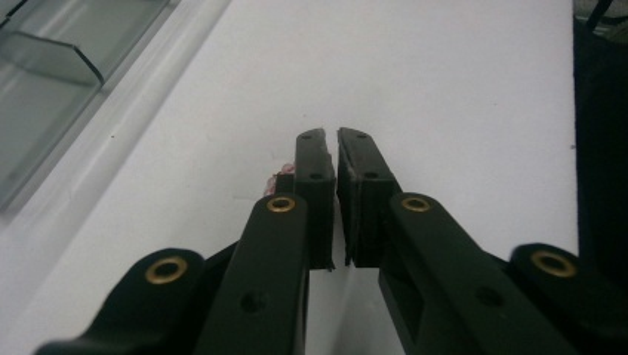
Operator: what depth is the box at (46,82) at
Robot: 14.3 centimeters
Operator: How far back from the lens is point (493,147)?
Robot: 11.9 centimeters
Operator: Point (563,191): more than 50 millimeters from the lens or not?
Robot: Yes
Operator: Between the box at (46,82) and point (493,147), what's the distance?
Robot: 19.1 centimeters
